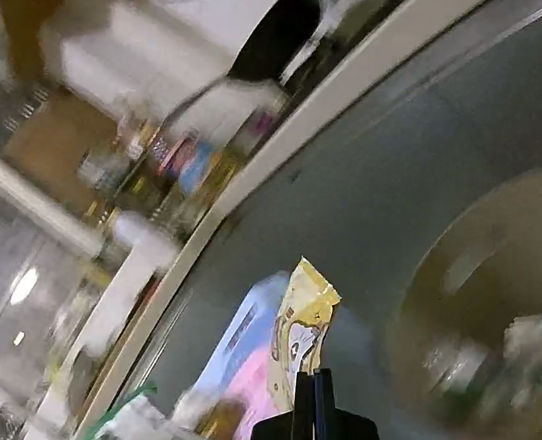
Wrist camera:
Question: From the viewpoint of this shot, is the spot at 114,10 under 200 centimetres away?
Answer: Yes.

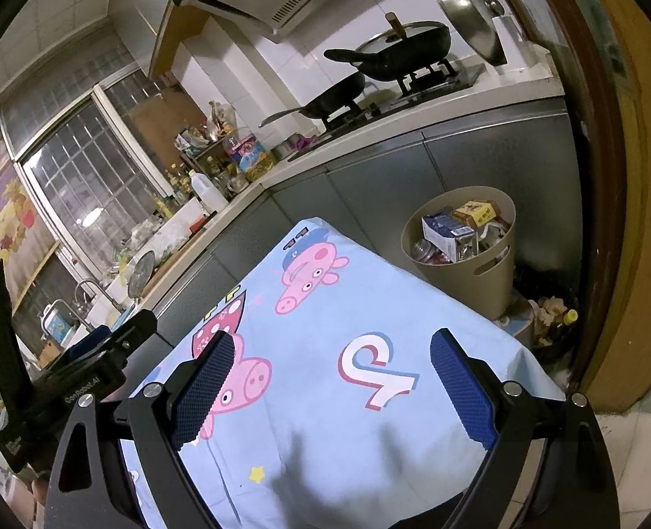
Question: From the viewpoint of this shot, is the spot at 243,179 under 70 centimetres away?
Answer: No.

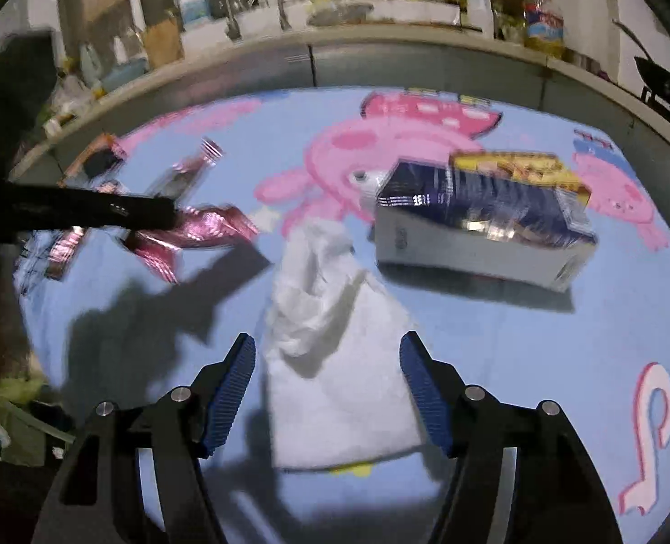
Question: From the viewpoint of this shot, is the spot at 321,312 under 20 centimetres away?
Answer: Yes.

